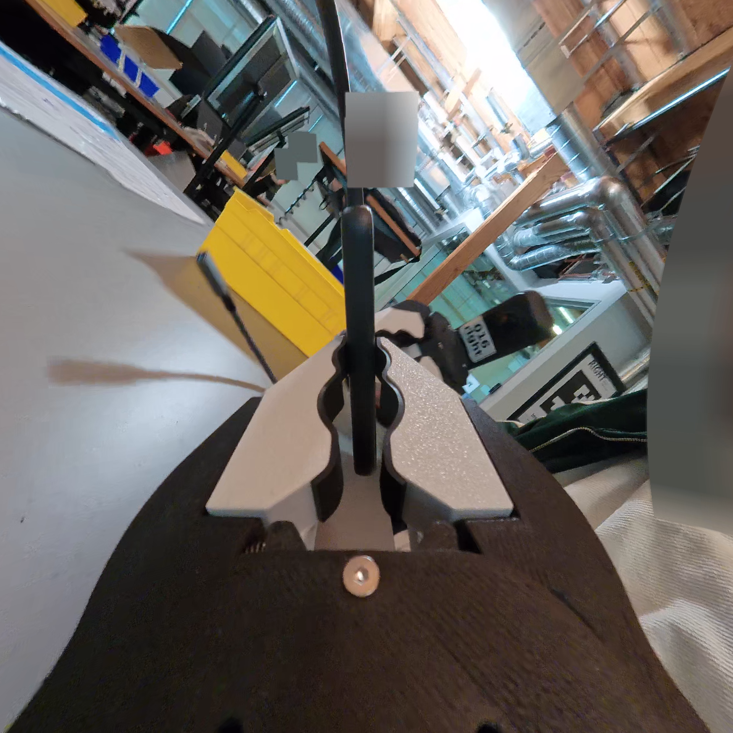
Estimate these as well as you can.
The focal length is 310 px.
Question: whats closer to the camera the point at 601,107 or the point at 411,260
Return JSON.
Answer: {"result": "point at 411,260"}

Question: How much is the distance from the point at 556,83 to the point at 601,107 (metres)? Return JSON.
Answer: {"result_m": 0.90}

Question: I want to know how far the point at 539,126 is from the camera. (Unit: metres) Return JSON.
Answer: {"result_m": 2.27}

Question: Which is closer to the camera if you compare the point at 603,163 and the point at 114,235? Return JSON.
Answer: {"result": "point at 114,235"}

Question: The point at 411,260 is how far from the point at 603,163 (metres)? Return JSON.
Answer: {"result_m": 1.75}

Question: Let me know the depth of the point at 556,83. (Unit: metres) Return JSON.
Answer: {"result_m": 2.07}

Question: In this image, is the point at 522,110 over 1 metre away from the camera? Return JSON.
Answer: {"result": true}

